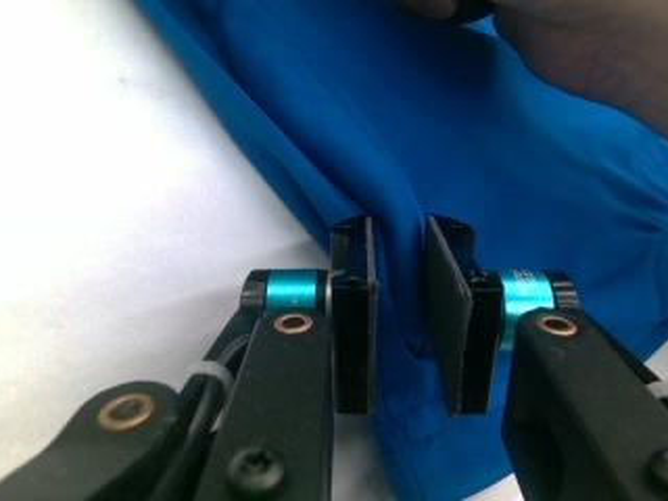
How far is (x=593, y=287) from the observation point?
145 mm

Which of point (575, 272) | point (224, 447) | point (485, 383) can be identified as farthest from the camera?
point (575, 272)

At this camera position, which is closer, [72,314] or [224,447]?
[224,447]

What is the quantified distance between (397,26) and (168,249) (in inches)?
4.28

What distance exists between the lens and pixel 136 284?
9.6cm

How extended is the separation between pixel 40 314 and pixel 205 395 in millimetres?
45

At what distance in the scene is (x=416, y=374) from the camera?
9.7 centimetres

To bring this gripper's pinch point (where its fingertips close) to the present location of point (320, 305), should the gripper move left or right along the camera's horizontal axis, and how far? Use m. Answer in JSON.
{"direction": "left", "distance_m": 0.019}

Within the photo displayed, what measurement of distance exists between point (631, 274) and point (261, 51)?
0.14 meters

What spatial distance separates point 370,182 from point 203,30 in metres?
0.06

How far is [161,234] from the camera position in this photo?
102 millimetres

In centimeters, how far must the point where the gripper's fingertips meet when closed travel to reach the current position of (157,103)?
7.3

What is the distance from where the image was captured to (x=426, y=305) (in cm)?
10.1

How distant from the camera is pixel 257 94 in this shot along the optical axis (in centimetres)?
11.1

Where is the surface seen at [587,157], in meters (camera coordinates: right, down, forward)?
(0.098, -0.036, 0.168)

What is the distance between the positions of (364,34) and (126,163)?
8.3 cm

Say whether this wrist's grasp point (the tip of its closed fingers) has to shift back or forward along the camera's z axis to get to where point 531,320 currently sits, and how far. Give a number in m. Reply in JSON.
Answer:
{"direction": "back", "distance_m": 0.040}

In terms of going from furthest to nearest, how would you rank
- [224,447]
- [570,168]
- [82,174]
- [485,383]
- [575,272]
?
[570,168] → [575,272] → [82,174] → [485,383] → [224,447]

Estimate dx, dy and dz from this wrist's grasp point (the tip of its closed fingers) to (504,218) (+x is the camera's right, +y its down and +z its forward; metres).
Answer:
(0.037, -0.012, 0.027)

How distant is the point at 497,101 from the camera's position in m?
0.16

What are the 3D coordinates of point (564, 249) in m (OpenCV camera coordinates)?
(0.076, 0.000, 0.144)

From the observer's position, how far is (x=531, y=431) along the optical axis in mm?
69

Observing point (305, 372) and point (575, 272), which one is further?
point (575, 272)

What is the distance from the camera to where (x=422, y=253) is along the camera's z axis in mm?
106

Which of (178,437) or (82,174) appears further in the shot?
(82,174)

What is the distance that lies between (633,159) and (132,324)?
195mm

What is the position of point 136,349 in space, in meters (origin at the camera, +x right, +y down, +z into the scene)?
(-0.038, 0.019, 0.090)
